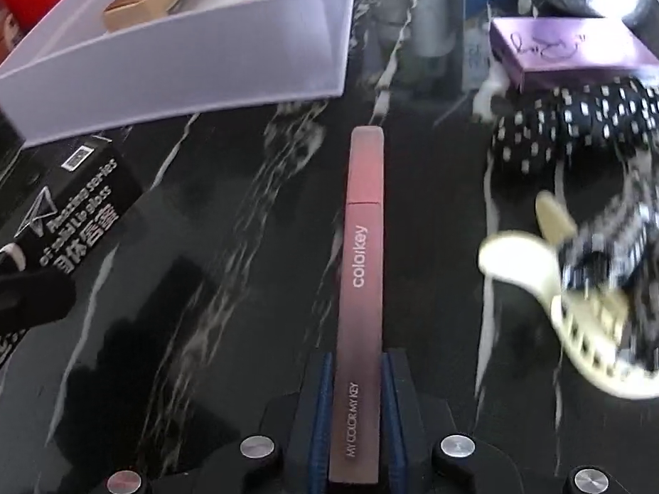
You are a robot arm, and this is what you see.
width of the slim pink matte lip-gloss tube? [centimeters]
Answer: 1.3 cm.
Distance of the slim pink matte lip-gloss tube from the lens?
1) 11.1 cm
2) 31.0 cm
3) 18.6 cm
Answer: 1
